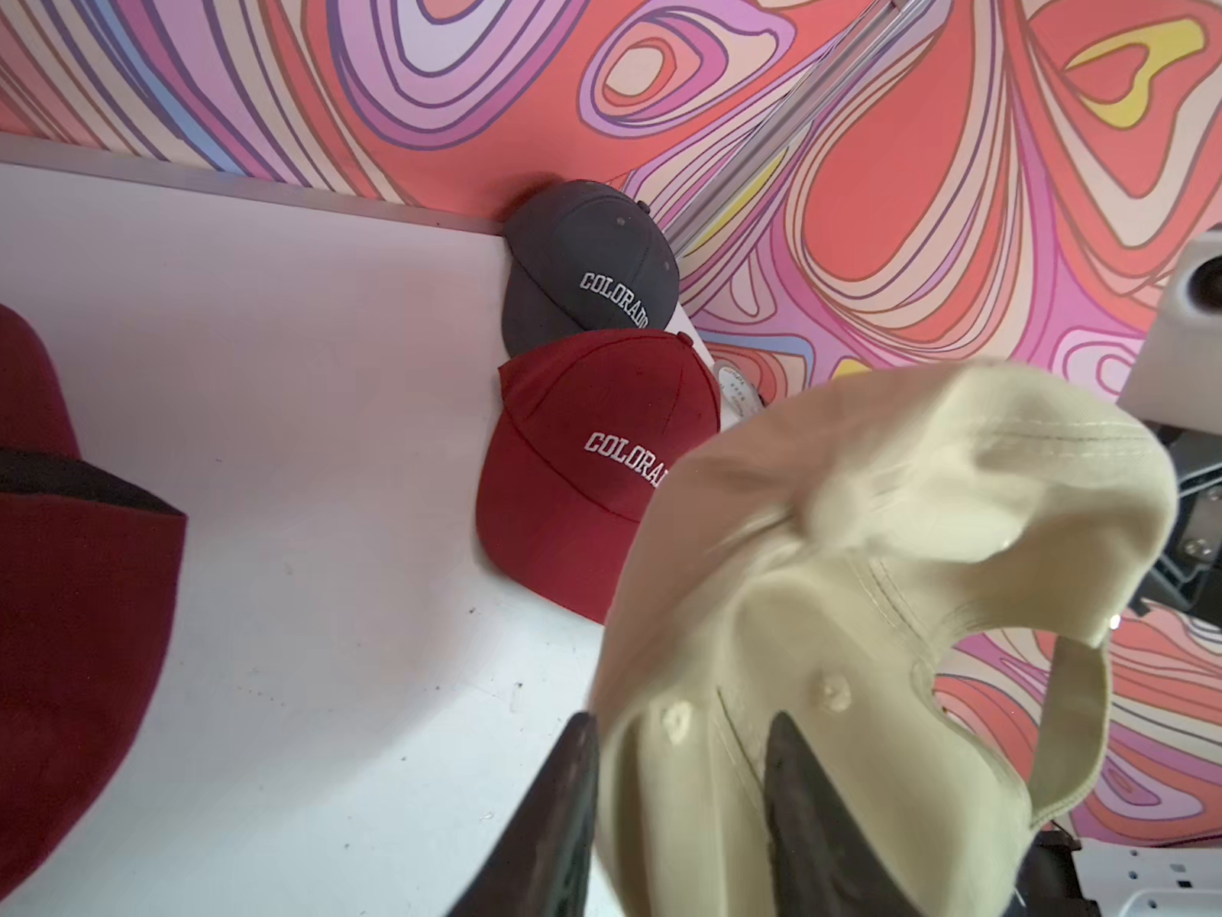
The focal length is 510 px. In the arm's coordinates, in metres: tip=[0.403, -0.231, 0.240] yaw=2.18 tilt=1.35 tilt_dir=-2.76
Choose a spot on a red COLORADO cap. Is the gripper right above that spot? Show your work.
Red COLORADO cap: at (609, 399)
Where the gripper would land: (652, 750)
Error right in the picture ≈ 0.064 m, ignoring height (the point only appears left of the landing spot because of the viewpoint)
Error up in the picture ≈ 0.265 m
Picture right, in the arm's axes = (cos(yaw), sin(yaw)) = (cos(2.18), sin(2.18)) = (-0.572, 0.820)
Picture up, in the arm's axes = (-sin(yaw), cos(yaw)) = (-0.820, -0.572)
Move = error right × picture right + error up × picture up = 0.064 × (-0.572, 0.820) + 0.265 × (-0.820, -0.572) = (-0.254, -0.099) m
Target = tip + move = (0.403, -0.231) + (-0.254, -0.099) = (0.149, -0.330) m
Length of the move = √((-0.254)² + (-0.099)²) = 0.273 m
Lined up (within 0.02 m)? 0.273 ≥ 0.02, so no
